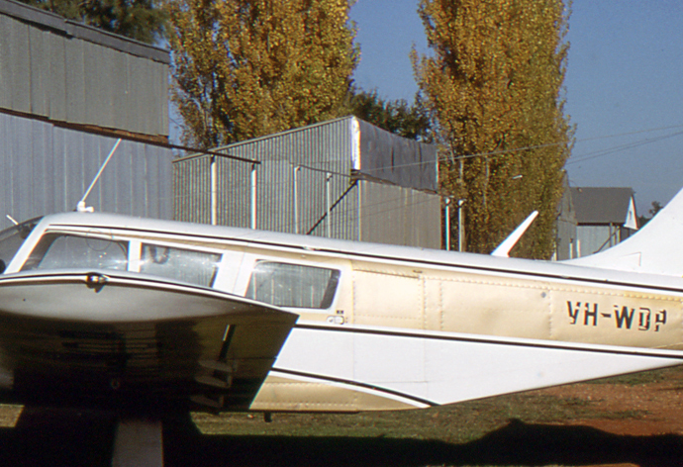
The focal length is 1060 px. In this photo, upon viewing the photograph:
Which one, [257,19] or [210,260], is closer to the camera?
[210,260]

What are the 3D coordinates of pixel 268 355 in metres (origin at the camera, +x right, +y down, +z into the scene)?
(-0.56, 0.94, 8.12)

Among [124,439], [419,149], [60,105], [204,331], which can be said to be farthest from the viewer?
[419,149]

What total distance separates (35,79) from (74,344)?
10.5 metres

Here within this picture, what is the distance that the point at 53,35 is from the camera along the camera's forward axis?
17623 mm

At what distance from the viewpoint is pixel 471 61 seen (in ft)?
117

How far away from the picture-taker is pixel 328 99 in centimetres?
3533

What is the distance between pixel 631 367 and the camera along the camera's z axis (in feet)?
32.0

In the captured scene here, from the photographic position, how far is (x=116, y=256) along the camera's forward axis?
8.72 m

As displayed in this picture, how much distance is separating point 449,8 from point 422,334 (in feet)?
93.4

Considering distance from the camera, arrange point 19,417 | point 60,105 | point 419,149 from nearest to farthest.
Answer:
point 19,417 < point 60,105 < point 419,149

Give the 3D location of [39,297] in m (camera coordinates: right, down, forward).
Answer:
(-1.87, 0.39, 6.47)

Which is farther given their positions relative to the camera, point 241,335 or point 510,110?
point 510,110

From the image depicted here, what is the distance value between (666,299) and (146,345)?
16.2ft

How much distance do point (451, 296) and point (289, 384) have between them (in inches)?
64.7

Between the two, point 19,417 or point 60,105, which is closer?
point 19,417

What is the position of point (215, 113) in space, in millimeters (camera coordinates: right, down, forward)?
(-4441, -4206, 37427)

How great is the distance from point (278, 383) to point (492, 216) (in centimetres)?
2804

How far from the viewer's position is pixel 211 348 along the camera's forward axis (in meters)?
7.62

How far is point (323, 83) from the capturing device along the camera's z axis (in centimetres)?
3526

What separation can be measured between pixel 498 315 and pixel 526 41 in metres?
28.1

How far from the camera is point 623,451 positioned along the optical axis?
1132cm

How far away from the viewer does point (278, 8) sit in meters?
35.4
